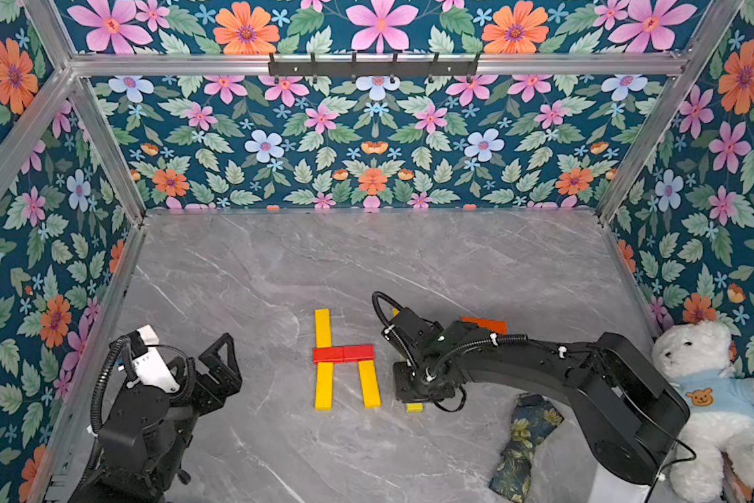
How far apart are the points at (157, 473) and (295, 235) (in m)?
0.720
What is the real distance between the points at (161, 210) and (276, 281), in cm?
40.2
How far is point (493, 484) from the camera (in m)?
0.810
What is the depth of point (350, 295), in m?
1.070
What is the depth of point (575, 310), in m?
1.048
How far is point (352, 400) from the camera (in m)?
0.921
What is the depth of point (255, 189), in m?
1.213
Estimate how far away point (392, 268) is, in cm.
111.8
